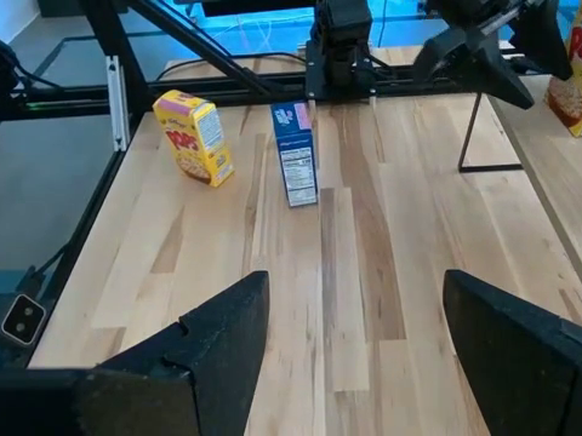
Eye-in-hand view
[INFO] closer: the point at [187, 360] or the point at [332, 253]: point at [187, 360]
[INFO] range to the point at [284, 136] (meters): 0.457
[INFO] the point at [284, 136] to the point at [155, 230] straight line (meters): 0.227
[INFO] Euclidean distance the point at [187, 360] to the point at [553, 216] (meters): 0.344
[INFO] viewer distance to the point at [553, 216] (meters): 0.311
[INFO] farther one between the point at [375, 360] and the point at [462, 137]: point at [462, 137]
